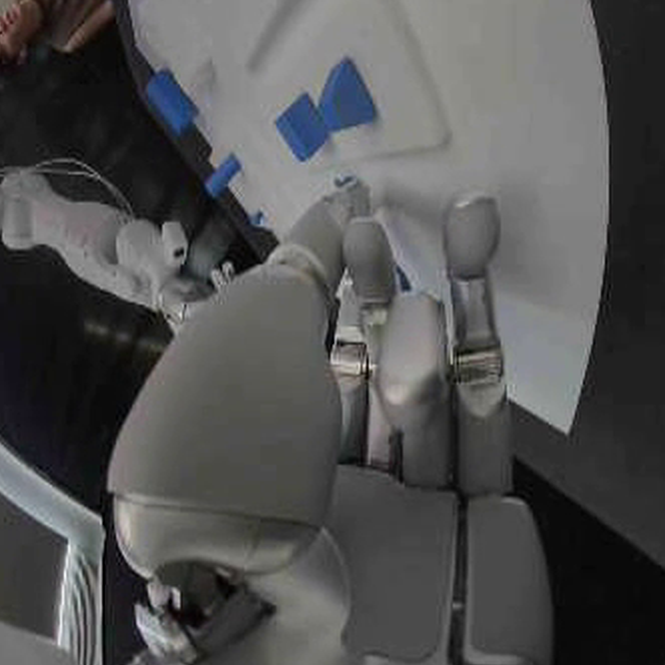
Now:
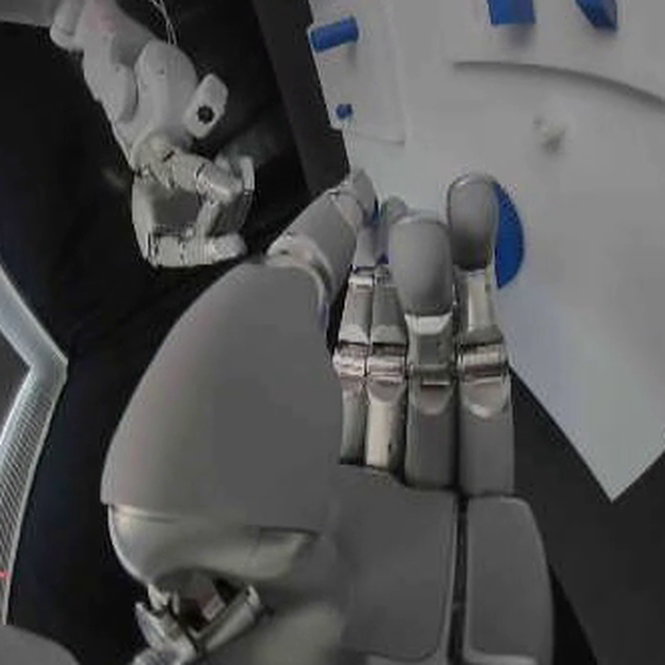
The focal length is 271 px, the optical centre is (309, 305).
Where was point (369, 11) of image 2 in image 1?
[239, 146]
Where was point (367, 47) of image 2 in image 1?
[250, 171]
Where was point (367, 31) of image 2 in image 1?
[245, 161]
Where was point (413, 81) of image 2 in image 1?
[290, 187]
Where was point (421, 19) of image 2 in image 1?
[273, 144]
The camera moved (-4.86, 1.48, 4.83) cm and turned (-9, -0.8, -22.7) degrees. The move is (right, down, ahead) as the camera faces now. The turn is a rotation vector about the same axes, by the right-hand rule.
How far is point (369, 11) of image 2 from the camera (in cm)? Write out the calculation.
Match in image 1: (239, 146)
Lens distortion: too large to triangulate
Estimated depth ~ 15.5 cm
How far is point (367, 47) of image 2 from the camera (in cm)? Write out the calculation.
Match in image 1: (250, 171)
Lens distortion: too large to triangulate
Estimated depth ~ 17.8 cm
